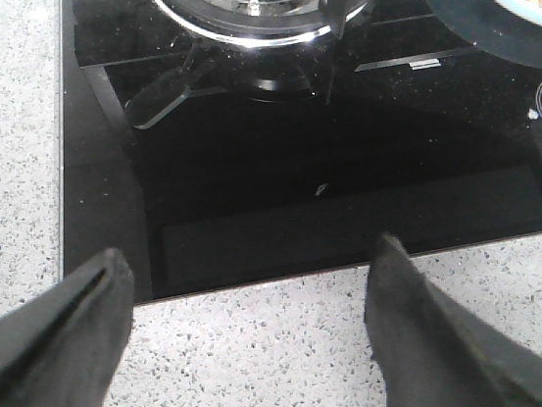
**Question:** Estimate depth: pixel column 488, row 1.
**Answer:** Estimated at 338 mm.

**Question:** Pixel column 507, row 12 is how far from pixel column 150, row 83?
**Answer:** Just about 250 mm.

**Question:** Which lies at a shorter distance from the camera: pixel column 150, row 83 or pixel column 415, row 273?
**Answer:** Pixel column 415, row 273.

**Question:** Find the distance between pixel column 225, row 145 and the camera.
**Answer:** Estimated at 289 mm.

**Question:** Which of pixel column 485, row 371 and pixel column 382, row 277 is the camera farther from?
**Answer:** The more distant is pixel column 382, row 277.

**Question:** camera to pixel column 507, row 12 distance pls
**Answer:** I'd estimate 335 mm.

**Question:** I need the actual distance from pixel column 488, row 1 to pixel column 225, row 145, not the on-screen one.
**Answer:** Around 216 mm.

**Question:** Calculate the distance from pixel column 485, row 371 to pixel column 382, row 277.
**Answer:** My estimate is 37 mm.

